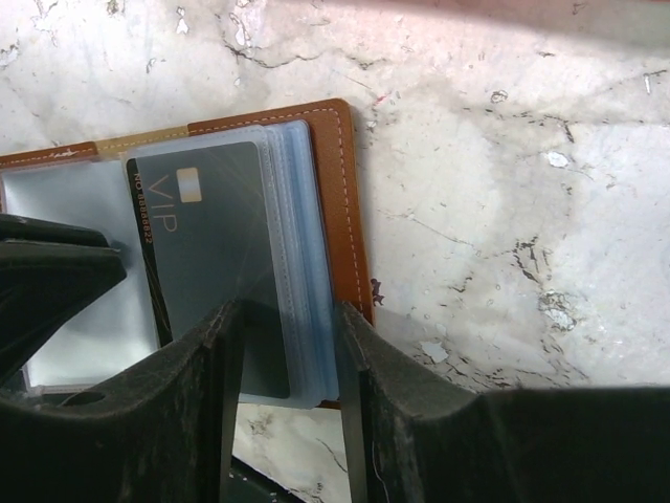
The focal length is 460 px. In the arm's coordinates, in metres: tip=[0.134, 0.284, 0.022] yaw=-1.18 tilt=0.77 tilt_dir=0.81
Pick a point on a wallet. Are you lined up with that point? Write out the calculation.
Wallet: at (96, 156)
Spot straight below the gripper: (288, 311)
Offset right in the image ≈ -0.080 m
Offset up in the image ≈ 0.051 m
Image right, in the arm's axes = (cos(yaw), sin(yaw)) = (cos(-1.18), sin(-1.18)) = (0.381, -0.925)
Image up, in the arm's axes = (-sin(yaw), cos(yaw)) = (0.925, 0.381)
Move = offset right · image right + offset up · image up = -0.080 · (0.381, -0.925) + 0.051 · (0.925, 0.381) = (0.017, 0.093) m
Goal = tip + move = (0.134, 0.284) + (0.017, 0.093) = (0.151, 0.377) m
Distance to move = √(0.017² + 0.093²) = 0.095 m
Lined up (within 0.02 m)? 0.095 ≥ 0.02, so no
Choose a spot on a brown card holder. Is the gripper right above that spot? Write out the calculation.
Brown card holder: at (325, 114)
Spot straight below the gripper: (288, 311)
Offset right in the image ≈ 0.012 m
Offset up in the image ≈ 0.062 m
Image right, in the arm's axes = (cos(yaw), sin(yaw)) = (cos(-1.18), sin(-1.18)) = (0.381, -0.925)
Image up, in the arm's axes = (-sin(yaw), cos(yaw)) = (0.925, 0.381)
Move = offset right · image right + offset up · image up = 0.012 · (0.381, -0.925) + 0.062 · (0.925, 0.381) = (0.062, 0.013) m
Goal = tip + move = (0.134, 0.284) + (0.062, 0.013) = (0.196, 0.297) m
Distance to move = √(0.062² + 0.013²) = 0.063 m
Lined up (within 0.02 m)? 0.063 ≥ 0.02, so no
